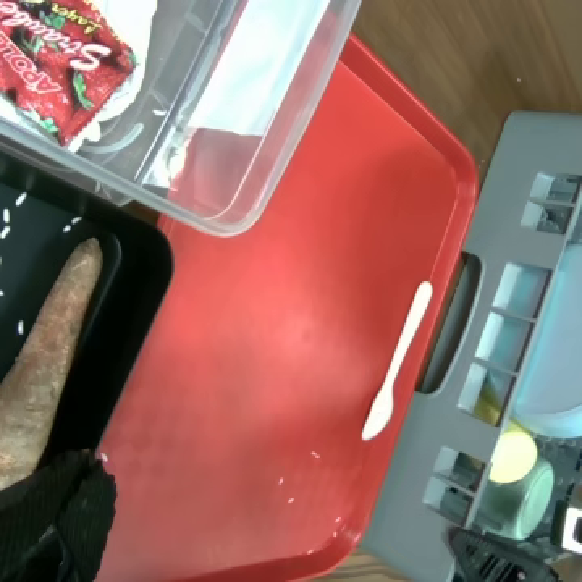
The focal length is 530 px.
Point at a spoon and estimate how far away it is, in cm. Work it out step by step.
Pixel: (395, 362)
Edges: (370, 439), (428, 281)
Span in pixels = sqrt((428 - 370)^2 + (439 - 281)^2) = 168 px
Physical span: about 15.7 cm
Distance from the camera = focal length * physical span / span in pixels = 530 * 15.7 / 168 = 49.5 cm
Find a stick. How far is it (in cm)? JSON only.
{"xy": [36, 372], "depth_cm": 24.6}
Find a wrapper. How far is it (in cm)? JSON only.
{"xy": [39, 55], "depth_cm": 21.4}
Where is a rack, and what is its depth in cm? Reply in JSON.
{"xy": [556, 178], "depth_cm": 50.0}
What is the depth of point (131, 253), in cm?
27.8
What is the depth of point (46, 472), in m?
0.080
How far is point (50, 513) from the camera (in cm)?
7.8
